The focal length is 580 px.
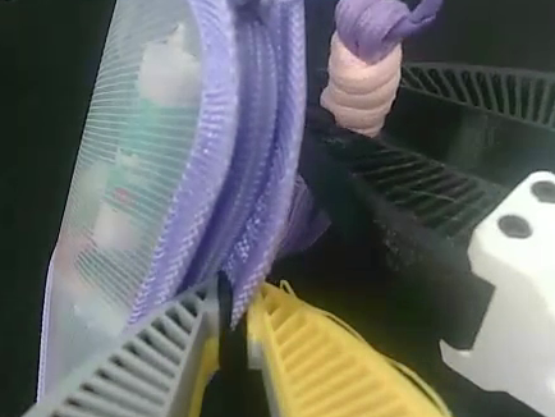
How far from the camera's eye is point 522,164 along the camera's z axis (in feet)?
0.468

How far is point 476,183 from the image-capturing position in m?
0.125

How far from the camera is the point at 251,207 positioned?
5.03 inches

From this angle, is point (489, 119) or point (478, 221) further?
point (489, 119)

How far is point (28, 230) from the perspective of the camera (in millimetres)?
305

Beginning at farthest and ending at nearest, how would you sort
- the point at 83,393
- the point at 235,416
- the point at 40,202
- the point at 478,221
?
1. the point at 40,202
2. the point at 235,416
3. the point at 478,221
4. the point at 83,393

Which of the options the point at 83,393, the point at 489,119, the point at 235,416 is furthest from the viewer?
the point at 235,416

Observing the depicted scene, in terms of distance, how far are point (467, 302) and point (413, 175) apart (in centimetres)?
3.4

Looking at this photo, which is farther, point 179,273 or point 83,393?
point 179,273

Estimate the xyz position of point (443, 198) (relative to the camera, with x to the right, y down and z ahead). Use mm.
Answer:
(36, -2, 125)

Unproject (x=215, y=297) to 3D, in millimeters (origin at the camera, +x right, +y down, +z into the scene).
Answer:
(-13, 18, 122)

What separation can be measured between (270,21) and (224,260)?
5.4cm

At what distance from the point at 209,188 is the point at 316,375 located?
4.6 cm

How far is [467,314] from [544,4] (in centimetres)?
40.2

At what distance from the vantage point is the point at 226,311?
0.123 metres

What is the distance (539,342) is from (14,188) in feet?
0.953

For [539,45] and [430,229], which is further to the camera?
[539,45]

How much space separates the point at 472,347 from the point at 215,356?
1.99 inches

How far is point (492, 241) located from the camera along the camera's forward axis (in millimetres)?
101

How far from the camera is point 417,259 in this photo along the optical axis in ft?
0.396

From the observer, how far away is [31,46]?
383 millimetres

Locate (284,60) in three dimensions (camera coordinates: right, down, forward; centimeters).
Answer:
(0.2, -3.2, 12.4)

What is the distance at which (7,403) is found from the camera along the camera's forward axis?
259mm
